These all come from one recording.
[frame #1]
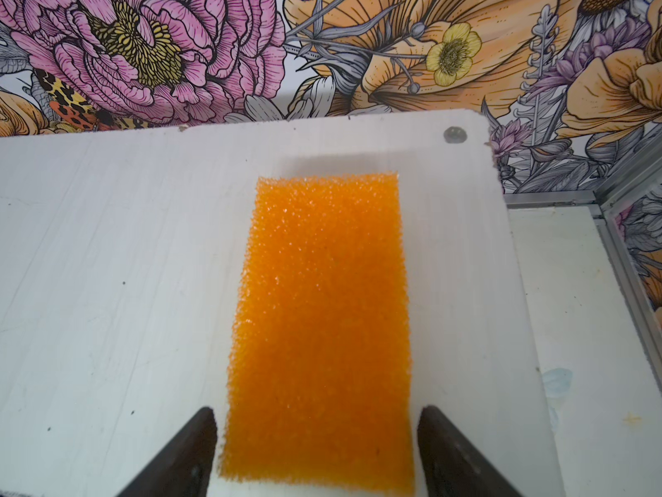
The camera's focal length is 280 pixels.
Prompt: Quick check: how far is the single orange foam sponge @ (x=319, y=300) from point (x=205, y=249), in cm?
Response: 8 cm.

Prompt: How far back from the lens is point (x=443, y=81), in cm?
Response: 38 cm.

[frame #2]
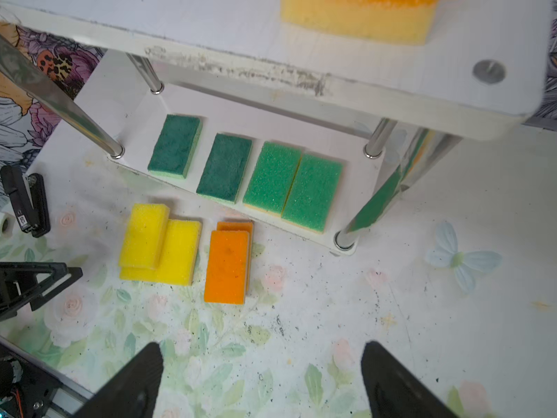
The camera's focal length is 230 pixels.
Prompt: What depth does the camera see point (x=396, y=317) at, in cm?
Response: 39 cm.

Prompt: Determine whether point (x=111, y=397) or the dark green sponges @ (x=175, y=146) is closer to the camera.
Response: Point (x=111, y=397).

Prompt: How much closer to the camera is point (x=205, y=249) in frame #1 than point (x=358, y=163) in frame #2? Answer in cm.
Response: 26 cm.

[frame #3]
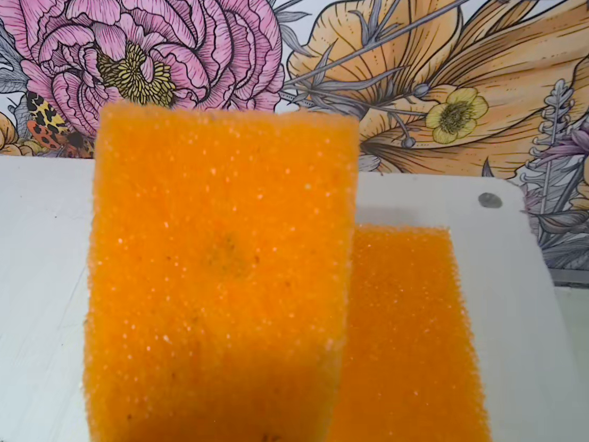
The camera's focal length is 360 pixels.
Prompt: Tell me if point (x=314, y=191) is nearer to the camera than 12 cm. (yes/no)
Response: Yes.

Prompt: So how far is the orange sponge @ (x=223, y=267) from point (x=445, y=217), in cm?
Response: 20 cm.

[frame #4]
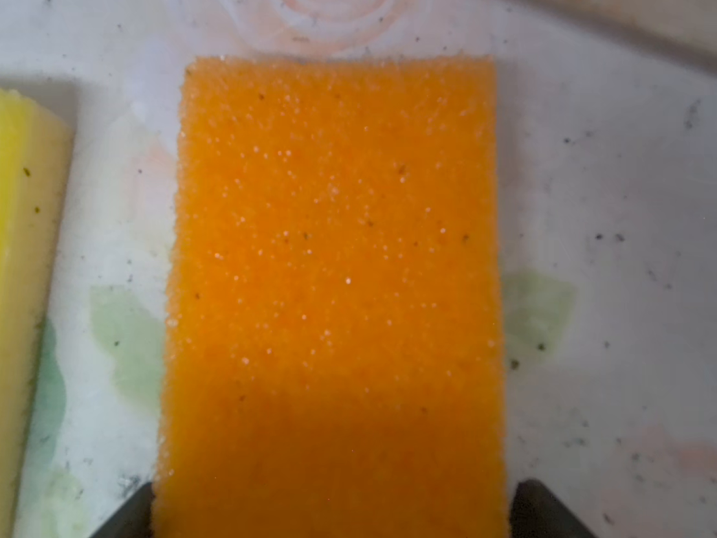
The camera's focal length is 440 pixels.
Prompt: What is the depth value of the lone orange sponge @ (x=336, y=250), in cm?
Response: 9 cm.

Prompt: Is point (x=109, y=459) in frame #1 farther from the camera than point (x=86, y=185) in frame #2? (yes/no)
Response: No.

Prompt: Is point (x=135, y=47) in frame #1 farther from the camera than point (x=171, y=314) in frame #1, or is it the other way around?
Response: Point (x=135, y=47) in frame #1.

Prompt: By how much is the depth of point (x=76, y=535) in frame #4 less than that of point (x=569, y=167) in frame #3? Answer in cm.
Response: 44 cm.

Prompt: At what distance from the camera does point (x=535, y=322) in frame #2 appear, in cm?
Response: 38 cm.

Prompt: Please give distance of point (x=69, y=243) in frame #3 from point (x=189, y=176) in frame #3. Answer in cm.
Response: 19 cm.

